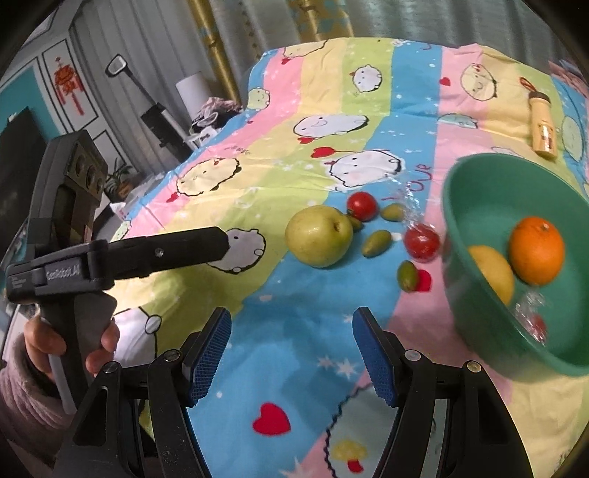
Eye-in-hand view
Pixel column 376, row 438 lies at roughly 0.100m from the camera.
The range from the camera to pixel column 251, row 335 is 0.176m.
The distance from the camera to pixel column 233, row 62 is 0.776m.
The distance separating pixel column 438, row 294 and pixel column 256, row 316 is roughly 0.154m.
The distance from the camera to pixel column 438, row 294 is 0.155m.
